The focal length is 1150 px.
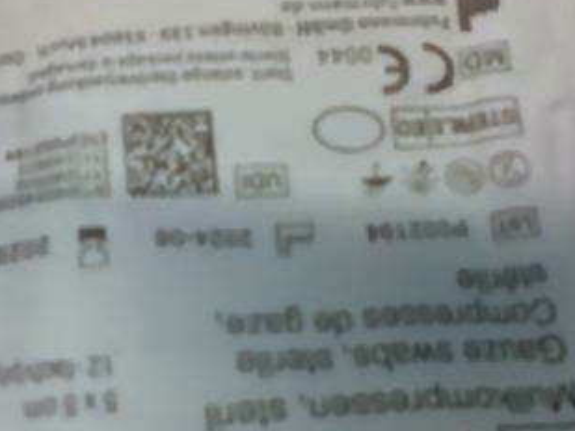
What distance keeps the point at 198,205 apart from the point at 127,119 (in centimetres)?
1.1

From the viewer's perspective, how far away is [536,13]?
111 mm

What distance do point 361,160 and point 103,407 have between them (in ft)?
0.104

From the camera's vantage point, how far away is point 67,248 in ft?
0.317

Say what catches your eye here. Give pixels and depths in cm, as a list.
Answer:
- packet [302,413]: 9.1 cm

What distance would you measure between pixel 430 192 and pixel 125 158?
0.027 m

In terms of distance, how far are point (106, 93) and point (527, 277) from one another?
0.133ft

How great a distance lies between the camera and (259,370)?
0.302ft

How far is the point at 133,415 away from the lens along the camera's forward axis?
0.090m

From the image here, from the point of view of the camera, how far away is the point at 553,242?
0.101 meters

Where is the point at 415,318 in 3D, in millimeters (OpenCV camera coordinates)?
(11, 9, 96)

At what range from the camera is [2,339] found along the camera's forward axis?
3.67 inches

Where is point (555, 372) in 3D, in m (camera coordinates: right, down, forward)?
(0.022, 0.013, 0.095)

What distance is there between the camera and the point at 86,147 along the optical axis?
0.332ft

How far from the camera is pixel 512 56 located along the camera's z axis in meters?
0.109
